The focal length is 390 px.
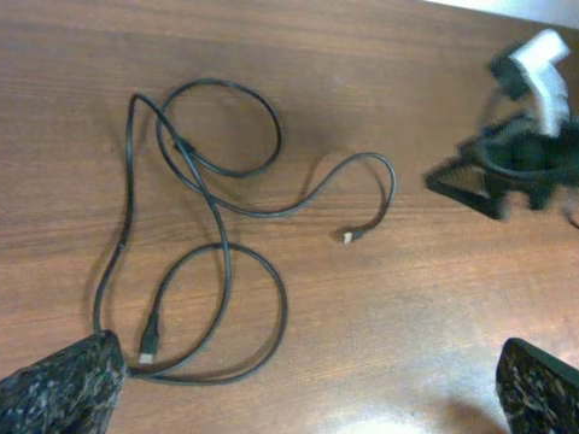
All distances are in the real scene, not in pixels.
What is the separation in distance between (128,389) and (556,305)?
58.2 cm

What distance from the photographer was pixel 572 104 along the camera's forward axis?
2.483 feet

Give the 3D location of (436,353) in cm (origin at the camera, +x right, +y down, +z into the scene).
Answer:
(18.2, 17.0, 47.2)

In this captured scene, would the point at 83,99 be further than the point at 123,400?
Yes

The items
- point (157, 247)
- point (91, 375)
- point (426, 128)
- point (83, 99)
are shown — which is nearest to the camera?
point (91, 375)

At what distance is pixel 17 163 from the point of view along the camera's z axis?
0.413 m

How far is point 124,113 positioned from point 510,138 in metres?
0.405

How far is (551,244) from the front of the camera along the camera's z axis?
0.599 metres

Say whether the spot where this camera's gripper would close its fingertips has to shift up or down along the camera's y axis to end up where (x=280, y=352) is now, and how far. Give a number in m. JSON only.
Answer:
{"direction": "down", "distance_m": 0.111}

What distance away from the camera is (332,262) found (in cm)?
47.4

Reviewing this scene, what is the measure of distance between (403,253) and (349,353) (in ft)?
0.497

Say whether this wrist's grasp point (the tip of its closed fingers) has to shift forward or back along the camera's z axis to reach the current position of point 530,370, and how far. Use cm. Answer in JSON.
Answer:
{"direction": "back", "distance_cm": 1.7}

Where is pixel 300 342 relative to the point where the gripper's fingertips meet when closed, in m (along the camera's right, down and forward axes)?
(0.007, 0.104, 0.334)

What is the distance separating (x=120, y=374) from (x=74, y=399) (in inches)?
0.75

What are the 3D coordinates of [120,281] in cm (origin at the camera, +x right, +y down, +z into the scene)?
(-16.7, 6.4, 40.0)

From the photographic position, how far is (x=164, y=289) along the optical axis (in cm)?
40.6

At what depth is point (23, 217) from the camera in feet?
1.302

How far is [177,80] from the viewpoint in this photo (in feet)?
1.646

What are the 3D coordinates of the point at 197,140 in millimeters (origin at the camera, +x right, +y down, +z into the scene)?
(-110, -92, 480)

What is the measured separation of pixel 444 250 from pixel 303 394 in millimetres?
273

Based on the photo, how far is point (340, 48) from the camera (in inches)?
23.89

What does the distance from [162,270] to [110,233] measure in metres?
0.065

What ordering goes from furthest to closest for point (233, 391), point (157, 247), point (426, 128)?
point (426, 128) → point (157, 247) → point (233, 391)

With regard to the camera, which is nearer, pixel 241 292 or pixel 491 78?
pixel 241 292

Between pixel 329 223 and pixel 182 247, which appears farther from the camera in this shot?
pixel 329 223

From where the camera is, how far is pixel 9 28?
0.460 m

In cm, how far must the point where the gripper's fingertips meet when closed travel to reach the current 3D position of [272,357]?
33.4
